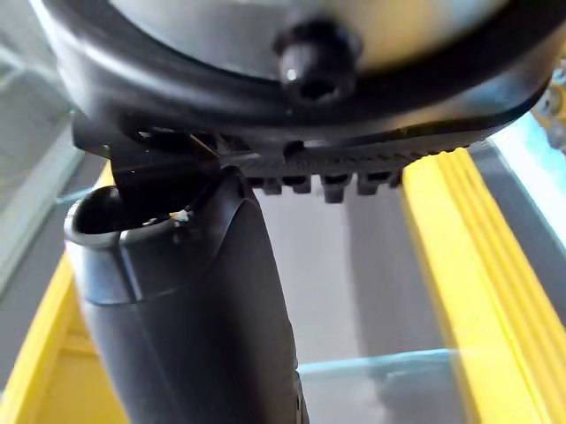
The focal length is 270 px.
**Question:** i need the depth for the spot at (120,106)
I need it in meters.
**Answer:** Roughly 0.054 meters.

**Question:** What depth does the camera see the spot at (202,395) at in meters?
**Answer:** Roughly 0.060 meters.

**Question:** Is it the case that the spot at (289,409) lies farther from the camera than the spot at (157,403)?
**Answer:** Yes.

